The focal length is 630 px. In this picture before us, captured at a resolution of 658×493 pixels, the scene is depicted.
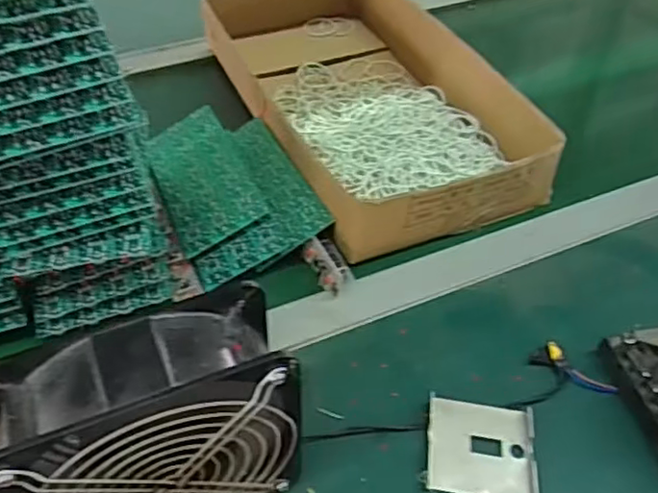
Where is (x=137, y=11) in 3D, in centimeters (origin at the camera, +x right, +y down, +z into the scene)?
(-27.1, -33.2, 87.0)

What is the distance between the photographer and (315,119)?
0.684 meters

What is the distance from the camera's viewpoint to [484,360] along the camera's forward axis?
1.580 ft

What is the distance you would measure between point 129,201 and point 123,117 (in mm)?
68

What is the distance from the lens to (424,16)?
748 millimetres

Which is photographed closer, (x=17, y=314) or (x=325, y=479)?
(x=325, y=479)

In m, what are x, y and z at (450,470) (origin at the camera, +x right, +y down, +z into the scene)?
(0.078, 0.145, 0.410)

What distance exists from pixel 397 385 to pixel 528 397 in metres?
0.093

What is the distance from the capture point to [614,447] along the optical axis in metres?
0.432

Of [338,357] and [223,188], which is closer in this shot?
[338,357]

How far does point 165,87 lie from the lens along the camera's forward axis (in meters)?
0.792

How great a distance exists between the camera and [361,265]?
544 millimetres

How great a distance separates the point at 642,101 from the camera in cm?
130.3

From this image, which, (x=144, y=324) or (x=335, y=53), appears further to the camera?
(x=335, y=53)

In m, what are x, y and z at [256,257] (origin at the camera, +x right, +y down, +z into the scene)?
(-0.061, 0.009, 0.520)

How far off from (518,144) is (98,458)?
499 millimetres

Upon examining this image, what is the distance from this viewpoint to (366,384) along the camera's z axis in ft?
1.502

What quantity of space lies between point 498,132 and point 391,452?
0.372m

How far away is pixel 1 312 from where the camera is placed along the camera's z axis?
18.27 inches

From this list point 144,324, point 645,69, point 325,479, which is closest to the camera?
point 144,324

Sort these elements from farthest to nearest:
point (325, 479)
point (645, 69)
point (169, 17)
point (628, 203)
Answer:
point (645, 69) > point (169, 17) > point (628, 203) > point (325, 479)

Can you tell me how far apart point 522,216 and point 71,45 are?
42.0 cm

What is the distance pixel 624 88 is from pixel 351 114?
2.856ft
